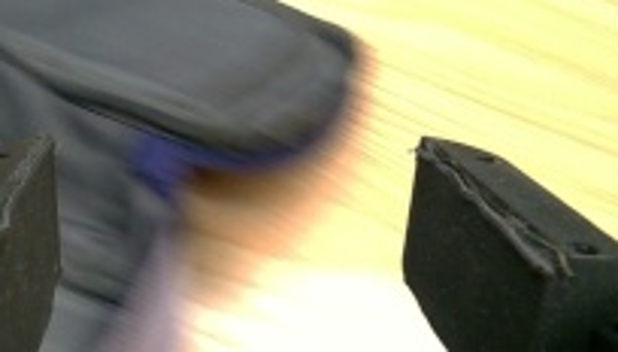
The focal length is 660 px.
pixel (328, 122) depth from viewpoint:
18.9 centimeters
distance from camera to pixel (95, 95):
15.8 centimeters
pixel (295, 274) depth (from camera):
18.4 centimeters
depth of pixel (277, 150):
16.8 centimeters
